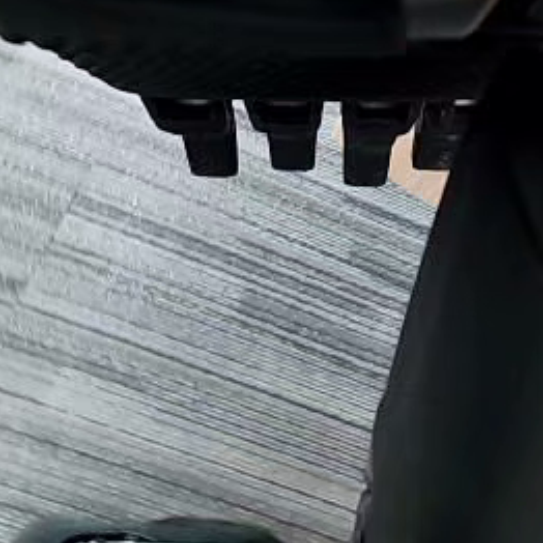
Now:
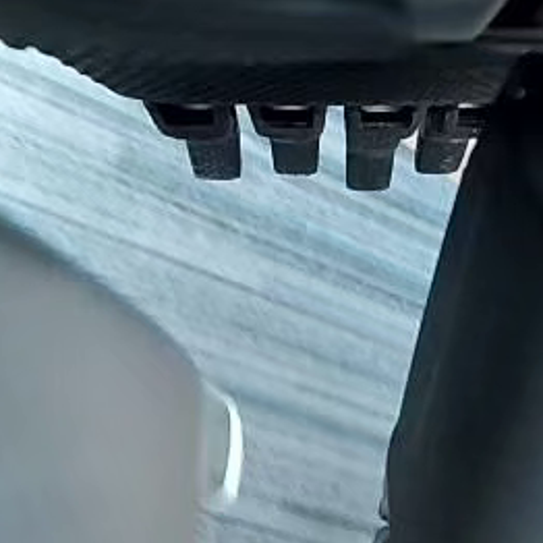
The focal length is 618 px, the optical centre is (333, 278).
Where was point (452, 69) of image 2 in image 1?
on the gripper
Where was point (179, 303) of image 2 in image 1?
[311, 459]
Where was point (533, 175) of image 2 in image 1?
on the gripper
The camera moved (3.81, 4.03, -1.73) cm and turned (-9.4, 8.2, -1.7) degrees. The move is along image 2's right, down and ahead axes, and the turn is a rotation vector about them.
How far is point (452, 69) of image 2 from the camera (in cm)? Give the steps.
Same point in image 1: it moves with the camera, so can't triangulate
Depth by eye ≈ 6.7 cm
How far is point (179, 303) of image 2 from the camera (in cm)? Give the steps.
Same point in image 1: (311, 459)
Lens distortion: small
Corrected for the turn = (311, 459) rotated by (9.4, -8.2, 1.7) degrees = (220, 353)
Shift in y = 353 - 303 = 50 px
Pixels from centre = 353 - 278 = 75 px
Depth = (focal length · move down - pixels from centre · move ahead) / shift = (618 · 4.03 - 75 · (-1.73)) / 50 = (2490.54 - (-129.75)) / 50 = 2620.29 / 50 = 52.4 cm
